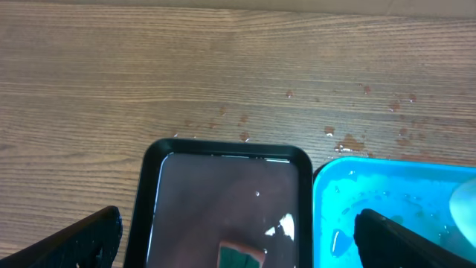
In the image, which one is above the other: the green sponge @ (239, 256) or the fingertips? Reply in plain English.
In the image, the fingertips are above the green sponge @ (239, 256).
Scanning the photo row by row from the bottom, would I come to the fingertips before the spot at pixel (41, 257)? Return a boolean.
False.
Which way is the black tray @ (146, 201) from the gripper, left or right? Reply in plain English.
Compared with the jaws, the black tray @ (146, 201) is off to the left.
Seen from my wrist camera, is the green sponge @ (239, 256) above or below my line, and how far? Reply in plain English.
Relative to where the jaws point in the wrist view, the green sponge @ (239, 256) is 14.4 centimeters down.
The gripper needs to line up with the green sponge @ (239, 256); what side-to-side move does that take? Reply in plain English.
The left/right gap between the gripper fingers and the green sponge @ (239, 256) measures 0.2 centimeters right.
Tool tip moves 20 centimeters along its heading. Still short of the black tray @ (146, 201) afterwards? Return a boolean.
false
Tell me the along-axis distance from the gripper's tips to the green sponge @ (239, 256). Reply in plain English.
The forward offset of the green sponge @ (239, 256) from the gripper's fingertips along the approach axis is 9.2 centimeters.
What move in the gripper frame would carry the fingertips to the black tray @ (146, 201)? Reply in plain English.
The TCP reaches the black tray @ (146, 201) after a tool-frame translation of 10.5 centimeters left, 11.7 centimeters down and 14.2 centimeters forward.
